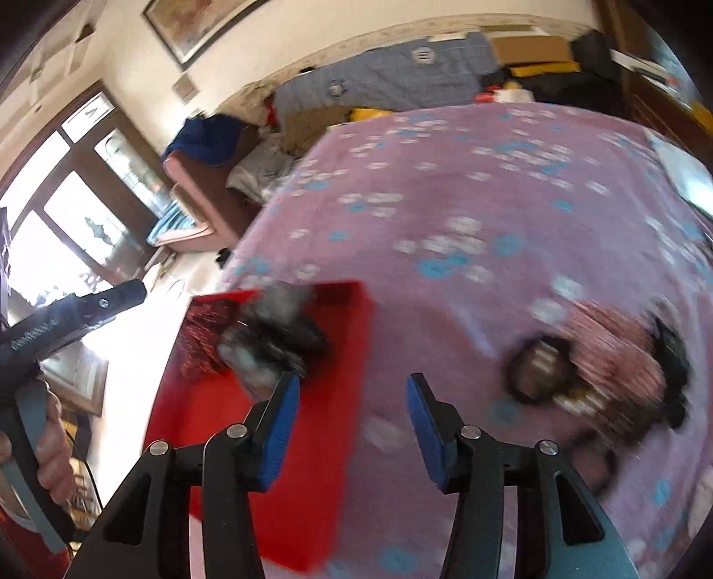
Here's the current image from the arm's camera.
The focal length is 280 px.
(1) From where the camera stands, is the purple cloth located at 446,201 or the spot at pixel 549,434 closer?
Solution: The spot at pixel 549,434.
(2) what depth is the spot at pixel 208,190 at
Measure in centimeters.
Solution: About 143.9 centimetres.
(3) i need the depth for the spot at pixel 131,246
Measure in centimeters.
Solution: About 248.8 centimetres.
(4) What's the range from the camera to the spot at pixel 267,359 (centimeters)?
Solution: About 21.2 centimetres.
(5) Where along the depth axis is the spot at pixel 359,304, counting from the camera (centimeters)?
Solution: About 21.6 centimetres.
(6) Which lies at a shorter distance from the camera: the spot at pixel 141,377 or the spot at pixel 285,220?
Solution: The spot at pixel 285,220.
